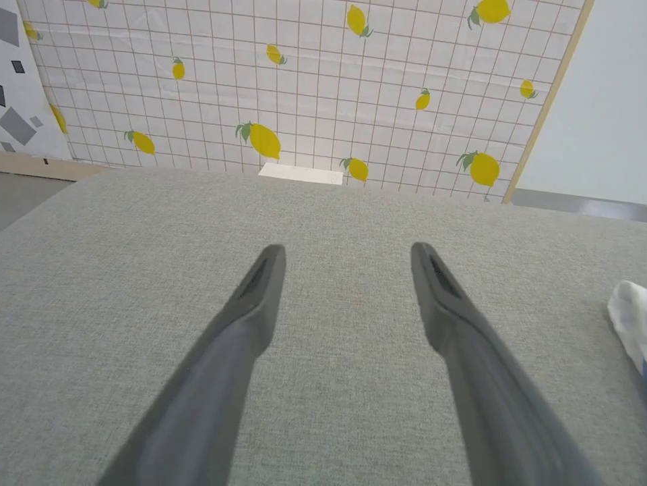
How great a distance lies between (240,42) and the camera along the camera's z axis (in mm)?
740

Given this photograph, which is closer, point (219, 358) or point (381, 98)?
point (219, 358)

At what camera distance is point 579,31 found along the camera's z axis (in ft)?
2.16

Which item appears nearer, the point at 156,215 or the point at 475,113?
the point at 156,215

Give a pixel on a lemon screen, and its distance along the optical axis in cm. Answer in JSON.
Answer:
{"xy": [309, 88], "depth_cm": 78.8}

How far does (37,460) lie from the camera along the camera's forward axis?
15.3cm

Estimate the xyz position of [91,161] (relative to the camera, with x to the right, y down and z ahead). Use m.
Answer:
(-0.689, -0.242, 0.982)

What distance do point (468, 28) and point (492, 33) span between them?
54 mm

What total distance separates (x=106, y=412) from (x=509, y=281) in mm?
289

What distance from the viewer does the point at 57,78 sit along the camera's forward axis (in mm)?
832

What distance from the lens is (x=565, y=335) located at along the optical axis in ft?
0.74

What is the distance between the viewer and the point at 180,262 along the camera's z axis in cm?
26.7

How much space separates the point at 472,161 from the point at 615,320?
0.70 meters

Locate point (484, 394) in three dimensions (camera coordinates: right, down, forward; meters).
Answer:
(0.036, 0.034, 0.073)

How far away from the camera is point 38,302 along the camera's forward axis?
0.752 feet

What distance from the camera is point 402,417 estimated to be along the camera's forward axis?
0.18m

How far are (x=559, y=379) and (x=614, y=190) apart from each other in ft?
3.95

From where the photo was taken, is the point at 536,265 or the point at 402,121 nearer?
the point at 536,265
